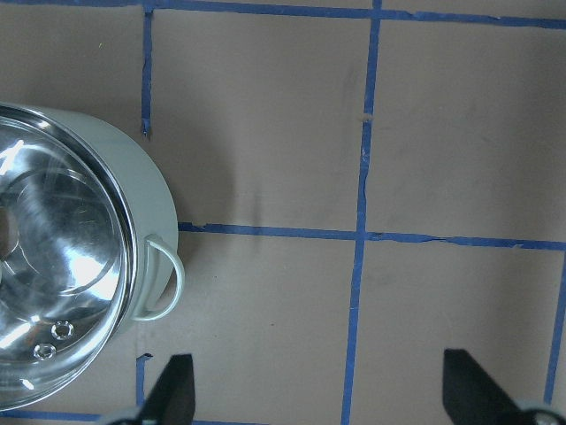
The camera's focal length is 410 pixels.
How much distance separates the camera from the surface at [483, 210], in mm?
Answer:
About 455 millimeters.
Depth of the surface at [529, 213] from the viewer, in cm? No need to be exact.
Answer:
About 45 centimeters.
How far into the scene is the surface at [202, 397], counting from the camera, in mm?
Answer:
About 485 millimeters.
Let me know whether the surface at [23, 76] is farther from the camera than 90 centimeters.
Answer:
No.
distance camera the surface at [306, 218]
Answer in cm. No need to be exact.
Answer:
About 46 centimeters.
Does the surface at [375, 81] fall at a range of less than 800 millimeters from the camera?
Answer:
Yes.
